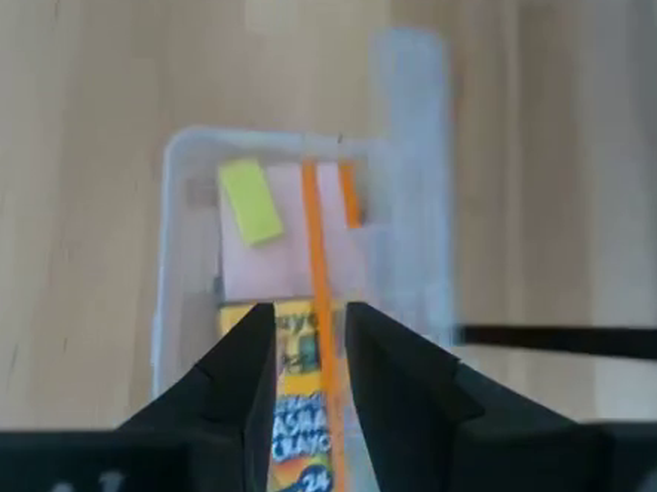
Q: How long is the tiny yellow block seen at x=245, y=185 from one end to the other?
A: 4.7 centimeters
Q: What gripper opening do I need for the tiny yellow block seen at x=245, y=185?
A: 2.2 centimeters
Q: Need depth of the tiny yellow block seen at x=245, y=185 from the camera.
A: 26.5 centimeters
